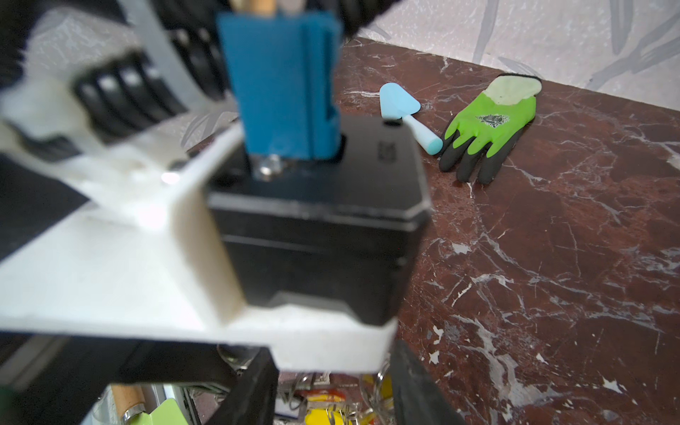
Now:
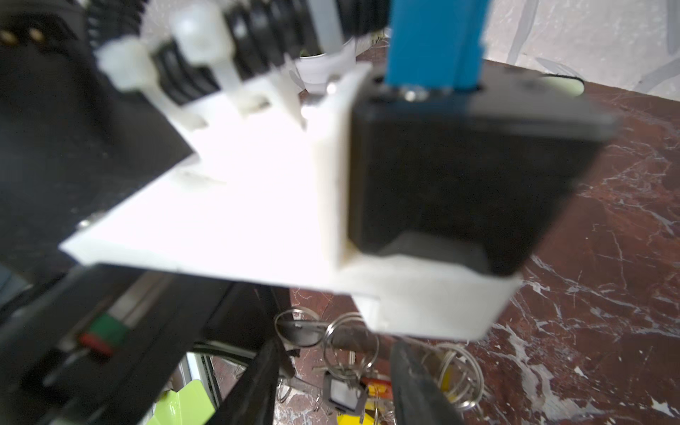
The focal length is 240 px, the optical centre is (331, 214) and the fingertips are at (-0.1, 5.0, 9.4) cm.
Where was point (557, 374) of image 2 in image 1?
[521, 362]
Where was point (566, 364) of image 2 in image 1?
[529, 352]
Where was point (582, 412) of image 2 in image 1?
[543, 397]
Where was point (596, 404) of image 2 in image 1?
[556, 388]
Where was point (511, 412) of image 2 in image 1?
[480, 402]
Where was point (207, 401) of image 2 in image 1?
[182, 418]
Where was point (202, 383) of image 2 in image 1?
[177, 402]
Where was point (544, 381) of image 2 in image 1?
[509, 370]
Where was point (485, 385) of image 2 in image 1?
[456, 378]
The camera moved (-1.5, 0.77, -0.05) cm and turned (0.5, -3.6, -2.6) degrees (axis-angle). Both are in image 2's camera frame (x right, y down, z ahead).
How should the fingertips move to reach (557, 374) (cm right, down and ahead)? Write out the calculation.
Same point in image 1: (521, 362)
Lens distortion: small
Corrected for the turn = (521, 362) rotated by (-0.5, 3.6, 2.6) degrees = (541, 382)
Shift in x = 541 - 557 = -16 px
Pixels from centre = 541 - 331 = 210 px
Depth = (focal length * move right - pixels from centre * move ahead) / shift = (240 * (-1.5) - 210 * (-0.05)) / (-16) = (-360 - (-10.5)) / (-16) = -349.5 / (-16) = 21.8 cm
Right of the camera: about 20.7 cm
Down from the camera: about 13.6 cm
From the fingertips = (right, down, depth) - fingertips = (20.7, 13.6, 21.8) - (-0.1, 5.0, 9.4) = (20.8, 8.6, 12.4) cm
Is that point where the fingertips would close? no
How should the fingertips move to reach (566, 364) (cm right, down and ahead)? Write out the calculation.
Same point in image 1: (529, 352)
Lens distortion: small
Corrected for the turn = (529, 352) rotated by (-0.5, 3.6, 2.6) degrees = (550, 372)
Shift in x = 550 - 566 = -16 px
Pixels from centre = 550 - 331 = 219 px
Depth = (focal length * move right - pixels from centre * move ahead) / shift = (240 * (-1.5) - 219 * (-0.05)) / (-16) = (-360 - (-10.95)) / (-16) = -349.05 / (-16) = 21.8 cm
Right of the camera: about 21.5 cm
Down from the camera: about 12.8 cm
From the fingertips = (right, down, depth) - fingertips = (21.5, 12.8, 21.8) - (-0.1, 5.0, 9.4) = (21.6, 7.8, 12.4) cm
Is that point where the fingertips would close? no
